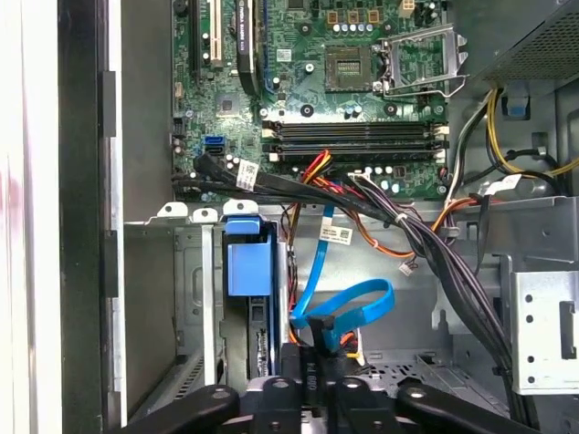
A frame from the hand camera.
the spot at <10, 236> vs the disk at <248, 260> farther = The spot at <10, 236>
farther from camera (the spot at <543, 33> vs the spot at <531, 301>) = The spot at <543, 33>
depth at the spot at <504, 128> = 33.9 centimetres
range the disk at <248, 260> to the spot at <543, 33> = 23.3 centimetres
